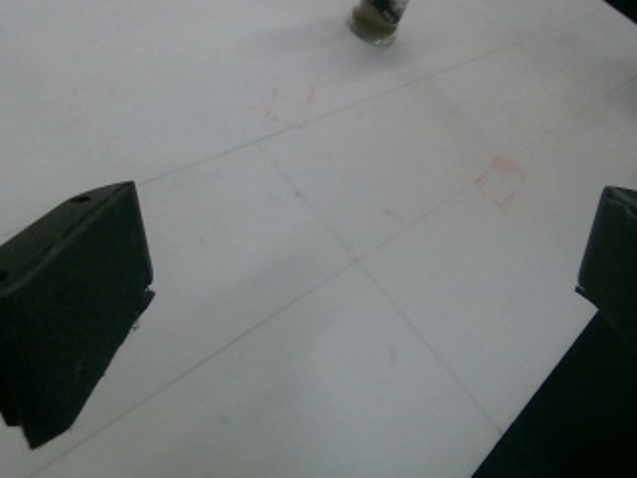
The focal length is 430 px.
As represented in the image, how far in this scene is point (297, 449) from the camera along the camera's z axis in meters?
0.17

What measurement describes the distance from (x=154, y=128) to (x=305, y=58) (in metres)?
0.12

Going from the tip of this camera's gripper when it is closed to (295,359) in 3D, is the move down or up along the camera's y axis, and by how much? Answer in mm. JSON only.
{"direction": "down", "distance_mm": 58}

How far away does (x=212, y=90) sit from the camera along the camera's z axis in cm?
26.6

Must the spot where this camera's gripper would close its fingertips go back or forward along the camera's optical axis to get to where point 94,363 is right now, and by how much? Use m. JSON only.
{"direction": "back", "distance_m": 0.035}

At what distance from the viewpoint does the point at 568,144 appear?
0.34 meters

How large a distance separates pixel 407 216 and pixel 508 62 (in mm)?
228

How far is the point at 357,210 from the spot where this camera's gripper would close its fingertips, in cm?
14.0

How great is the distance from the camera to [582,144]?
34.5 centimetres

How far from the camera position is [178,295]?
0.632 ft

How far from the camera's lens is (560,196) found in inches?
11.85

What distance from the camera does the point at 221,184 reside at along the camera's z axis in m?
0.23

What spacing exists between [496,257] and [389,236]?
0.07m

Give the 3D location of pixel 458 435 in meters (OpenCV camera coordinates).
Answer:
(0.064, 0.089, 0.192)

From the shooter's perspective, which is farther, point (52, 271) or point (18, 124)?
point (18, 124)

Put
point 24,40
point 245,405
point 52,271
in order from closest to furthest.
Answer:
point 52,271, point 245,405, point 24,40

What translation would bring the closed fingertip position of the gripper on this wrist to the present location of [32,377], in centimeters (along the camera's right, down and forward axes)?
(-4.9, 2.3, -4.7)

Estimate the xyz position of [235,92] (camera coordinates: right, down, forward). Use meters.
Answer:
(-0.051, -0.091, 0.270)

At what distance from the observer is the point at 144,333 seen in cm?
18.1

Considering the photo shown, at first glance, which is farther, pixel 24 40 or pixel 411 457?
pixel 24 40

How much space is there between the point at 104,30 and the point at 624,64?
19.68 inches

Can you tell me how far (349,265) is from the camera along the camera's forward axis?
22.4 centimetres

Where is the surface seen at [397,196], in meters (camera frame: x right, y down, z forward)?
(0.048, -0.026, 0.259)

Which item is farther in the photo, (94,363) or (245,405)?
(245,405)

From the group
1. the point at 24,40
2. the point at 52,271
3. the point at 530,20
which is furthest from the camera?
the point at 530,20

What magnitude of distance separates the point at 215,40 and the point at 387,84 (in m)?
0.12

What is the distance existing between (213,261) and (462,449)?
0.464 ft
